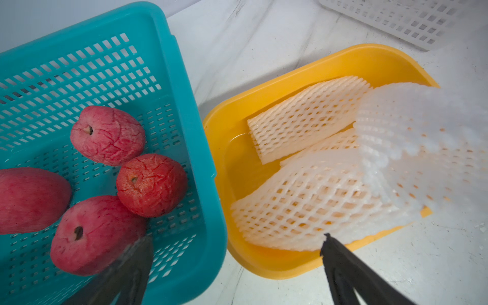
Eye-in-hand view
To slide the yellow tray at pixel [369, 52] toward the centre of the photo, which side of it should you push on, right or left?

right

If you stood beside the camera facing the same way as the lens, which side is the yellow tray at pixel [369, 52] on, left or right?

right

